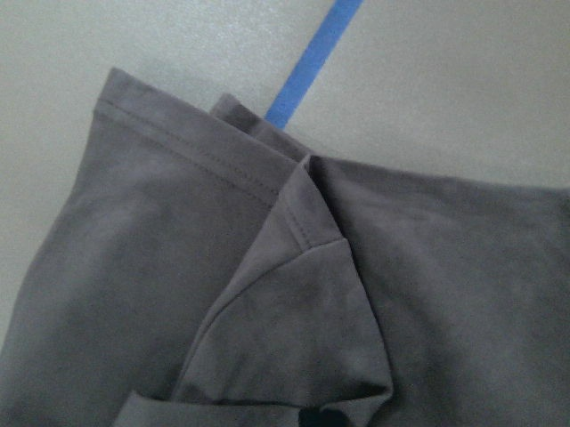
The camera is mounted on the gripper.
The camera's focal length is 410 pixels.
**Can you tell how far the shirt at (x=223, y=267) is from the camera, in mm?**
170 millimeters

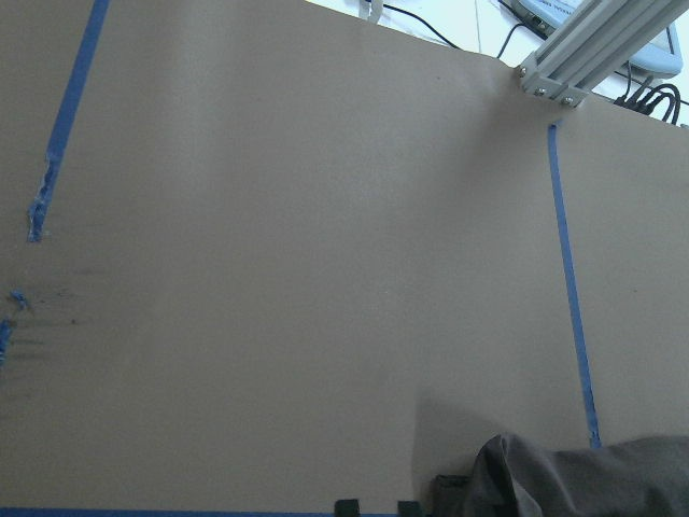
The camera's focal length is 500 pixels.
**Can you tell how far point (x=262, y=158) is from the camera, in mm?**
363 millimeters

